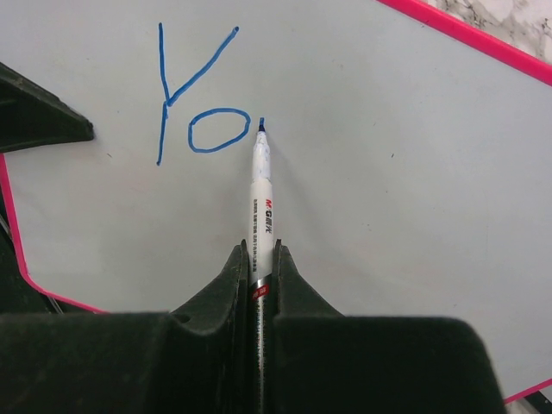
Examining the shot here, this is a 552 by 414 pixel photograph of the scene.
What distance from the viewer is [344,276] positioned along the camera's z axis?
0.699ft

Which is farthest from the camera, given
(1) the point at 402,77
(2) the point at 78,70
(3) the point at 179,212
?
(3) the point at 179,212

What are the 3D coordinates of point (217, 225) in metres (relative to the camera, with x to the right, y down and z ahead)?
(-0.036, 0.010, 0.203)

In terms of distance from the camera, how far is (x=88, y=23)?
0.14 meters

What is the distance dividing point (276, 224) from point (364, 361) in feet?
0.54

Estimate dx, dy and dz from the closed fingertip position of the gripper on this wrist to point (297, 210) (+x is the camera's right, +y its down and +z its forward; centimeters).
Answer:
(1.6, -1.9, 3.6)

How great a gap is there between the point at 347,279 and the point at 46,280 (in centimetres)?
24.4

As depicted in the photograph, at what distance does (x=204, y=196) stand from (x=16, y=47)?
11.0 cm

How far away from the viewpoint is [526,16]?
408 mm

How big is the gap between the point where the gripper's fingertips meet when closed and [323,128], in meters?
0.06

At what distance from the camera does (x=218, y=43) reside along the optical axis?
0.14 metres

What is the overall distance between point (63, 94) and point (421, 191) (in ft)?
0.60

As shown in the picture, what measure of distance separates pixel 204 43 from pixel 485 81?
11.2 centimetres

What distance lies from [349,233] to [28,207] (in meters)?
0.21

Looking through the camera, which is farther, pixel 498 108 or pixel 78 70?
pixel 78 70

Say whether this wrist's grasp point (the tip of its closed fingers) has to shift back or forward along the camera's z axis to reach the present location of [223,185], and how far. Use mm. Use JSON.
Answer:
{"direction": "forward", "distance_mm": 35}

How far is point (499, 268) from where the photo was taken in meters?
0.19

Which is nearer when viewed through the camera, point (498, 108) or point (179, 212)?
point (498, 108)

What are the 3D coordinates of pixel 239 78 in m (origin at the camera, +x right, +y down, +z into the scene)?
(-0.017, -0.056, 0.144)

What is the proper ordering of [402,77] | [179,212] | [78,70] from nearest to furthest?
1. [402,77]
2. [78,70]
3. [179,212]

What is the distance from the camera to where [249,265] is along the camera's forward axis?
11.5 centimetres

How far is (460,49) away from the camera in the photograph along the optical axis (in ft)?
0.41

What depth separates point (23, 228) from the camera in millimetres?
238

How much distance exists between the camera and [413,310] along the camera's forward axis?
0.733 ft

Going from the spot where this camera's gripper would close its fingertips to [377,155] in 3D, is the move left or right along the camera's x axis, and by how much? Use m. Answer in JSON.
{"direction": "right", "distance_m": 0.052}

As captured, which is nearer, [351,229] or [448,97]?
[448,97]

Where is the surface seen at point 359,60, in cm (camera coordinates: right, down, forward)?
(3.1, -5.8, 13.1)
